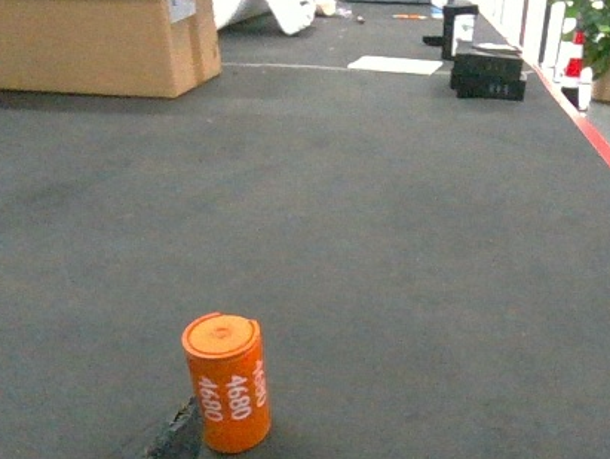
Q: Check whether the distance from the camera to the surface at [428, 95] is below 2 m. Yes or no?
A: yes
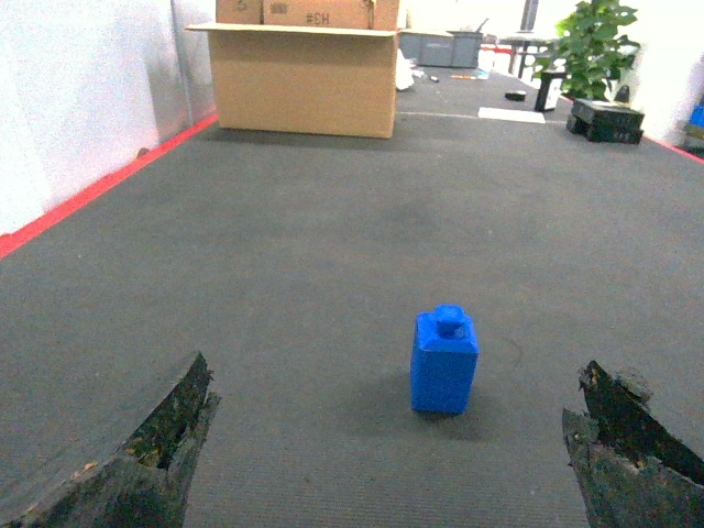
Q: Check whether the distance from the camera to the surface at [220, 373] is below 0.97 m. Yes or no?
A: yes
